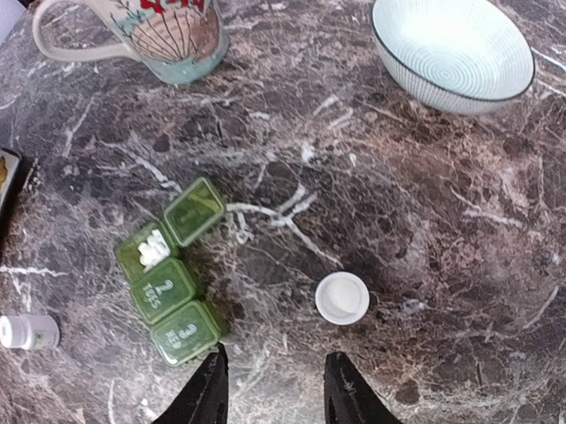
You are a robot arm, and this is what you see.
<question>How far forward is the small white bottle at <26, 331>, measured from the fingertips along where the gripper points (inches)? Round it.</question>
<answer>2 inches</answer>
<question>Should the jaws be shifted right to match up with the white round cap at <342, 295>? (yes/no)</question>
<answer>yes</answer>
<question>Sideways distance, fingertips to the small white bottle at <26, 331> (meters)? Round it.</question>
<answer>left: 0.19 meters</answer>
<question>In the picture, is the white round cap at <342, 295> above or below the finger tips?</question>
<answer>above</answer>
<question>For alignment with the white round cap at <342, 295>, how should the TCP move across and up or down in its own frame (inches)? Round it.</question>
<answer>right: 1 inch and down: 1 inch</answer>
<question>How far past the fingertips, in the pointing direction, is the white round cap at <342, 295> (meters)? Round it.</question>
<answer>0.07 meters</answer>
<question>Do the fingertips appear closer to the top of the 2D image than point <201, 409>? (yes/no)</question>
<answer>yes</answer>
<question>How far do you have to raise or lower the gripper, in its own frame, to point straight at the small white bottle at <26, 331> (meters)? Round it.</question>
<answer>down: 0.07 meters</answer>
